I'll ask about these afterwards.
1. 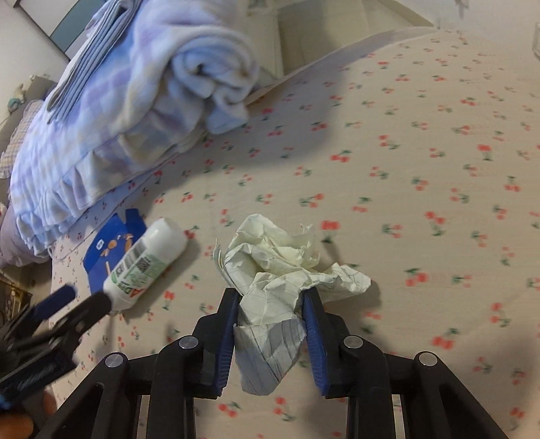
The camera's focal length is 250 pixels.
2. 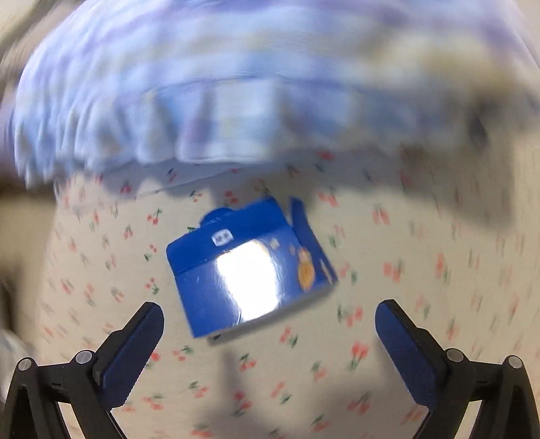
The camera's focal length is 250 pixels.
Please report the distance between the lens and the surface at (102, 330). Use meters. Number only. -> 0.181
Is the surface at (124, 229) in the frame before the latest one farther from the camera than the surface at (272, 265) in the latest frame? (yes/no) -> yes
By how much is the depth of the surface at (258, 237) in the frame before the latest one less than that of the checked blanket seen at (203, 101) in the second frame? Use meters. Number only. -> 0.036
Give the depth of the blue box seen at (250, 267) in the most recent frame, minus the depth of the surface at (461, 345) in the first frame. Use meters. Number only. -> 0.062
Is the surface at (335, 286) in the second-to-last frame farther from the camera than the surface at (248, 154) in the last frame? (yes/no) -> no
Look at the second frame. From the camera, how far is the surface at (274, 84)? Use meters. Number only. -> 0.144
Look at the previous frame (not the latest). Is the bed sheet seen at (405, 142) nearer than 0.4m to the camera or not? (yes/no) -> yes
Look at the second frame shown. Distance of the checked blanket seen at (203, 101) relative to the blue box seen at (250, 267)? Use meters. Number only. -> 0.121
